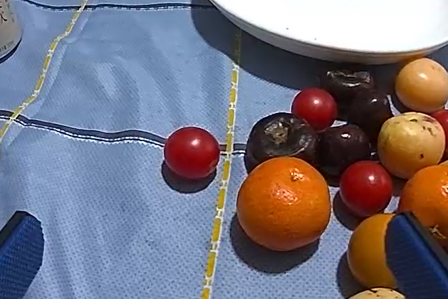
**Question:** Reading this image like a line of Arabic text, which would you reach first, the red tomato at (190, 150) or the orange at (285, 205)?
**Answer:** the orange

**Question:** To swap the places of the orange at (285, 205) and the red tomato at (190, 150), which way in the image must the orange at (285, 205) move, right or left?
**Answer:** left

**Question:** If you cropped rows off the bottom of the photo one at a time, which of the orange at (285, 205) or the red tomato at (190, 150) would disappear first?
**Answer:** the orange

